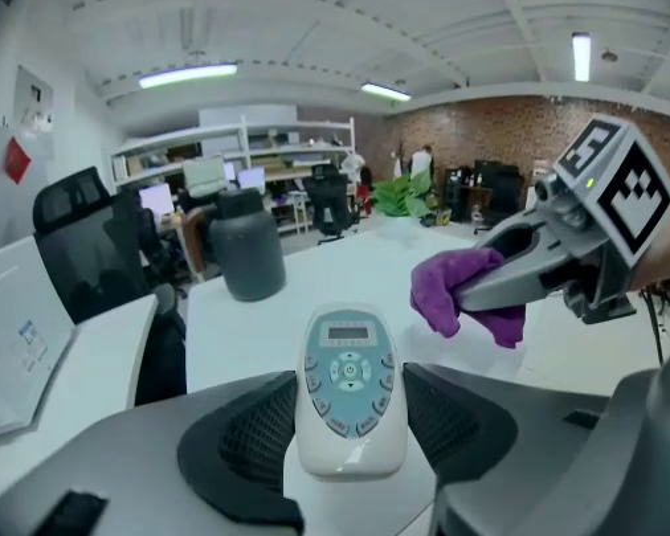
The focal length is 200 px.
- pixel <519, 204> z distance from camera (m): 2.57
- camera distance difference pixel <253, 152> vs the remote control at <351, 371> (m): 2.57
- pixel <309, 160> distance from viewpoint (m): 3.27
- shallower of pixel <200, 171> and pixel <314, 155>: pixel <200, 171>
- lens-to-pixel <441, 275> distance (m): 0.15
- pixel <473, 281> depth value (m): 0.14
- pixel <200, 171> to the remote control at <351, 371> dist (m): 1.68
